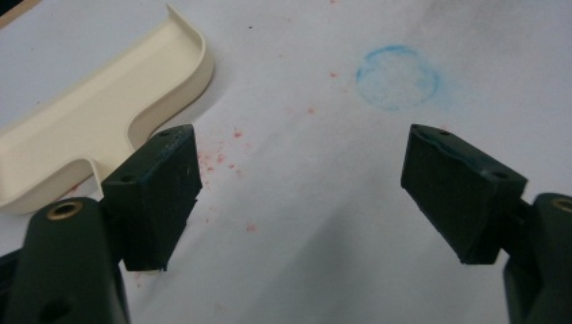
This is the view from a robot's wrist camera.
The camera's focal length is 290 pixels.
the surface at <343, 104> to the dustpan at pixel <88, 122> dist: 18.3 cm.
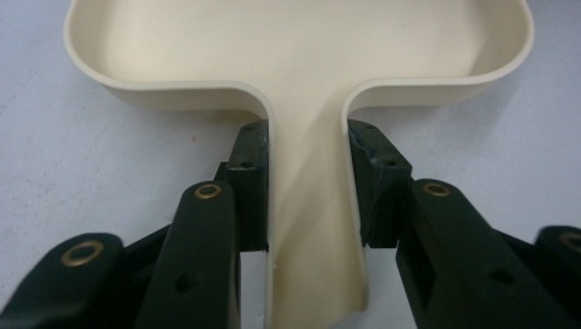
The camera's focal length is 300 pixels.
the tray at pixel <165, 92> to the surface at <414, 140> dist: 10.7 cm.
